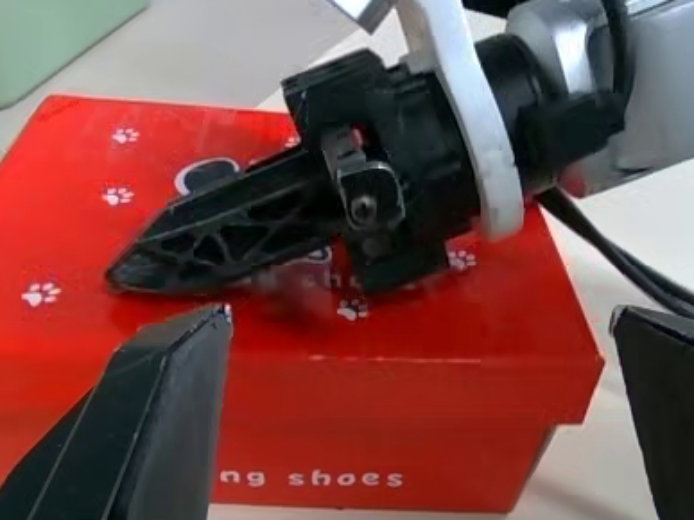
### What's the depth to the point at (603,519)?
~25.4 centimetres

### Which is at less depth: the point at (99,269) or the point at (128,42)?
the point at (99,269)

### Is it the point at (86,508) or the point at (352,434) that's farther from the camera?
the point at (352,434)

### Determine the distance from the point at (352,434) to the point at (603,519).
~10.7 centimetres

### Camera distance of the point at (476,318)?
~21.8 centimetres

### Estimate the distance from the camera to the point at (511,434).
~22.3 centimetres

